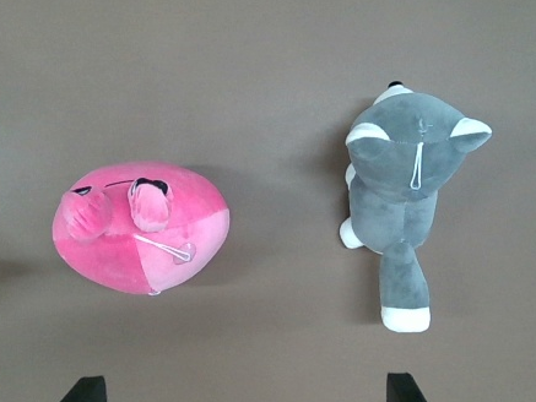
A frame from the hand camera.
**Question:** How much is the width of the ear seen at (470,134)?
**Answer:** 34 mm

**Question:** What's the depth to the ear seen at (470,134)?
**Answer:** 450 mm

